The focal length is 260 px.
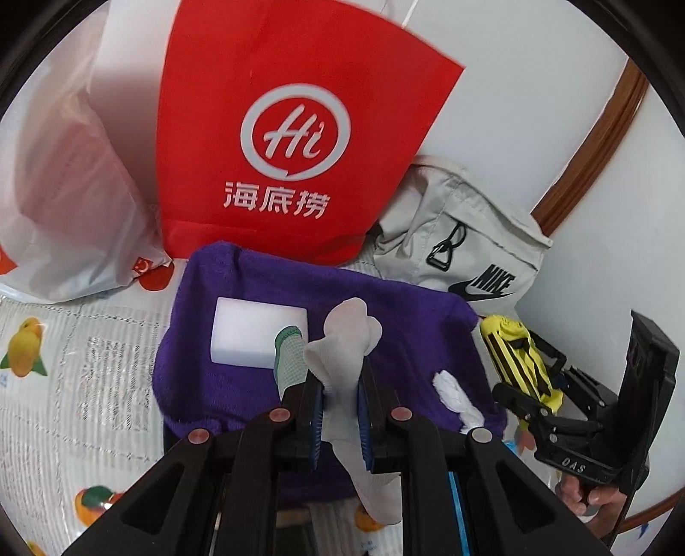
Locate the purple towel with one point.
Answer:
(385, 317)

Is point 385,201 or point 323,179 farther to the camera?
point 385,201

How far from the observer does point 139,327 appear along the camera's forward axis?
191 millimetres

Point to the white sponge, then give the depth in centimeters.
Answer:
(253, 332), 20.1 centimeters

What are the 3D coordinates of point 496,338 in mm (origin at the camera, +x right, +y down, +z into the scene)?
(126, 33, 180)

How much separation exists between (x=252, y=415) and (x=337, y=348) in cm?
13.7

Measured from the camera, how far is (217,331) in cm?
19.0

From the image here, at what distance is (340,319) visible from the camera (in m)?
0.119

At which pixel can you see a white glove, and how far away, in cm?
(345, 342), 10.3 cm

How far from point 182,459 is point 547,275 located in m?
0.737

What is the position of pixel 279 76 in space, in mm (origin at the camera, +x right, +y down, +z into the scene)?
(-41, -153, 130)

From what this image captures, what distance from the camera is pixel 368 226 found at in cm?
28.1

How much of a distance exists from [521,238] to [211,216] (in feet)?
1.366

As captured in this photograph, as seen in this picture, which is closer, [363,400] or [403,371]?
[363,400]

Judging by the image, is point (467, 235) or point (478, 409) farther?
point (467, 235)

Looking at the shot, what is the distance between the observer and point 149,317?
20.0 centimetres

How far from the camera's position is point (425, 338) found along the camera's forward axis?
1.033 ft

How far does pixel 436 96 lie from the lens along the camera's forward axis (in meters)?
0.163

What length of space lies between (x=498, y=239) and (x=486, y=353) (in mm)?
174

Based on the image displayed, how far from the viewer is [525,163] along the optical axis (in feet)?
1.231
